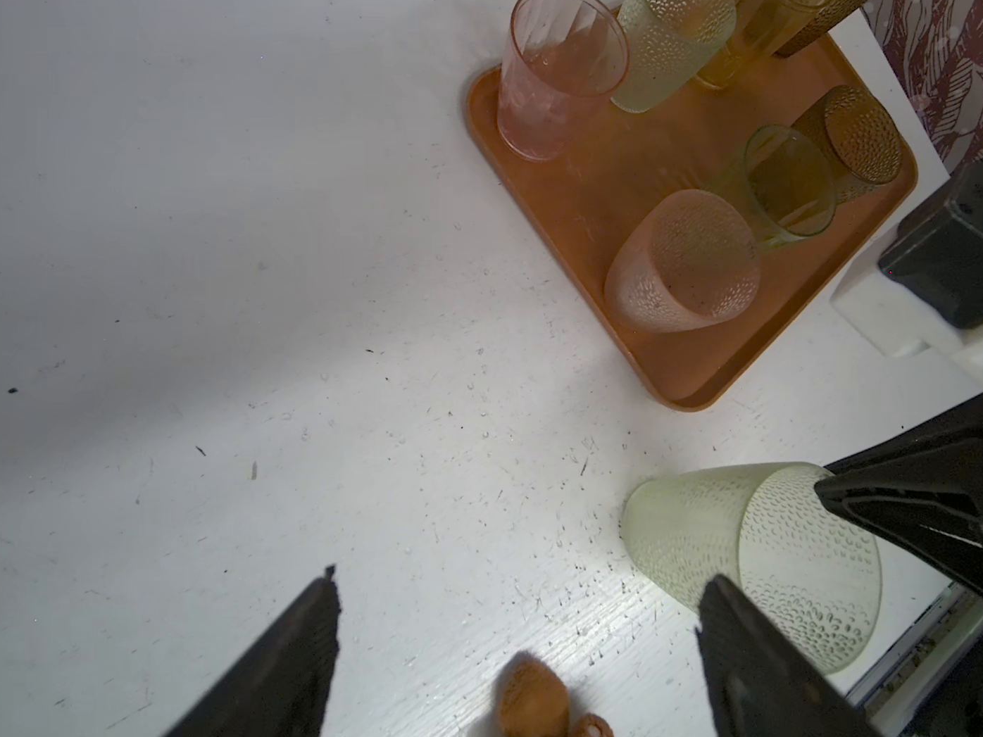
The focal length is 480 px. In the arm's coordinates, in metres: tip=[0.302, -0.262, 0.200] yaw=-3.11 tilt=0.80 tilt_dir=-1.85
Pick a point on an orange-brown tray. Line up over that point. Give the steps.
Orange-brown tray: at (582, 186)
Spot straight below the gripper: (413, 524)
Offset right in the picture ≈ 0.110 m
Offset up in the picture ≈ 0.214 m
Picture right, in the arm's axes = (cos(yaw), sin(yaw)) = (cos(-3.11), sin(-3.11)) = (-1.000, -0.032)
Picture up, in the arm's axes = (-sin(yaw), cos(yaw)) = (0.032, -1.000)
Move = offset right * picture right + offset up * picture up = 0.110 * (-1.000, -0.032) + 0.214 * (0.032, -1.000) = (-0.103, -0.218) m
New position = tip + move = (0.302, -0.262) + (-0.103, -0.218) = (0.199, -0.480) m
Length of the move = sqrt((-0.103)^2 + (-0.218)^2) = 0.241 m
Lined up before moving (within 0.02 m)? 0.241 >= 0.02, so no
